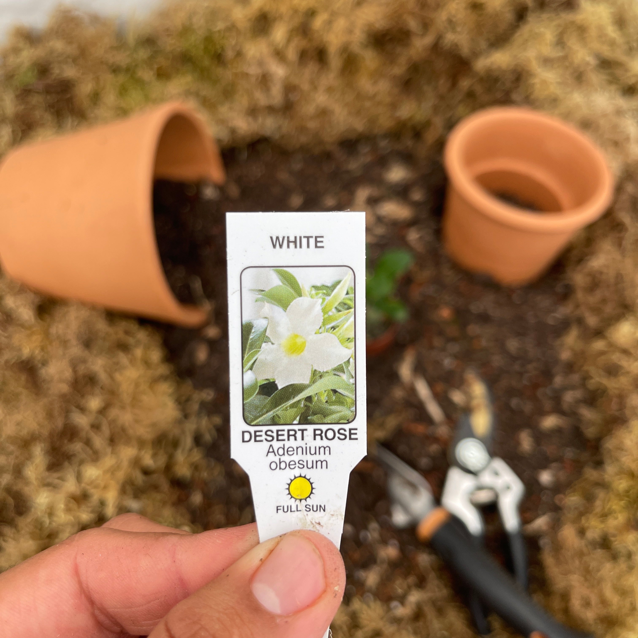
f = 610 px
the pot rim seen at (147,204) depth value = 32.5 centimetres
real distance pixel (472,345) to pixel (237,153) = 21.8 centimetres
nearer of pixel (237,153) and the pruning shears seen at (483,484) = the pruning shears seen at (483,484)
